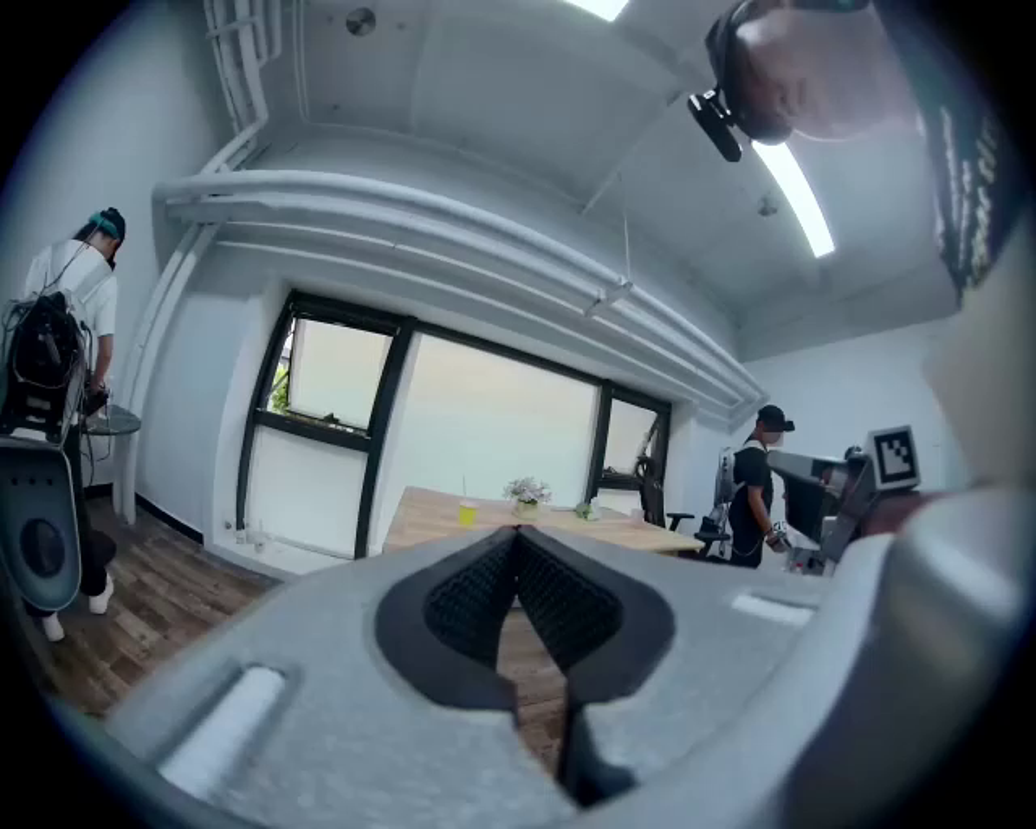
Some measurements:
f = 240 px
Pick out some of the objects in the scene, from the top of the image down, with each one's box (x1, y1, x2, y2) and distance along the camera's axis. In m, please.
1. black framed window: [236, 291, 414, 557]; 1.487 m
2. black framed window: [586, 380, 672, 500]; 2.405 m
3. black office chair: [635, 457, 694, 531]; 1.410 m
4. white flower bouquet: [503, 476, 552, 505]; 1.104 m
5. yellow cup: [458, 502, 476, 526]; 0.885 m

